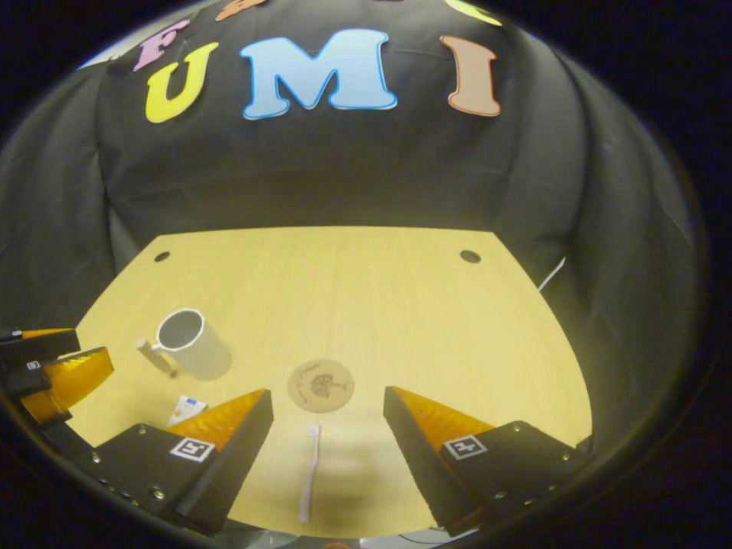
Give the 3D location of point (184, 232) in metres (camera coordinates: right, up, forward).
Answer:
(-0.612, 0.187, 0.691)

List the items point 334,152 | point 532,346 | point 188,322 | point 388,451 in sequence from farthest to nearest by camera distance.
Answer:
1. point 334,152
2. point 532,346
3. point 188,322
4. point 388,451

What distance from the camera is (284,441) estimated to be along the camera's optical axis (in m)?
0.23

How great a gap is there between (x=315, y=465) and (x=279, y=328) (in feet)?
0.83

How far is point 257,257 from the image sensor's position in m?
0.56

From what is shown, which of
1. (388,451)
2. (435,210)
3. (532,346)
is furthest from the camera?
(435,210)

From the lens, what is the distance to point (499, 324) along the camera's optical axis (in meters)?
0.39

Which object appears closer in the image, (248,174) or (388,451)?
(388,451)

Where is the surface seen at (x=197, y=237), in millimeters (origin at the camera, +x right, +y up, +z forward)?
(-528, 151, 665)

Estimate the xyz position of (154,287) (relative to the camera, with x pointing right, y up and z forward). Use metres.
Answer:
(-0.511, -0.020, 0.454)

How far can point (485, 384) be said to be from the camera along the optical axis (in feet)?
0.98

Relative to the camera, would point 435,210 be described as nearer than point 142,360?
No

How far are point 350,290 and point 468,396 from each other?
0.30 meters

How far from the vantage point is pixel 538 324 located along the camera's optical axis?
37.5 centimetres

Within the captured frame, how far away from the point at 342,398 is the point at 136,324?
45.7cm

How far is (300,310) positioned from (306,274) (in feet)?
0.38

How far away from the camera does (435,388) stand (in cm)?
30.1

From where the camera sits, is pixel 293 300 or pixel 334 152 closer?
pixel 293 300

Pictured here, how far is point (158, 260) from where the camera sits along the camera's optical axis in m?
0.56

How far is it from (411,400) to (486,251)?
54.9 centimetres

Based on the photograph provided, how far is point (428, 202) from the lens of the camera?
623 millimetres

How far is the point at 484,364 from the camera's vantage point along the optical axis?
0.33m

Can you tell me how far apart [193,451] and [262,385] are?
0.28m
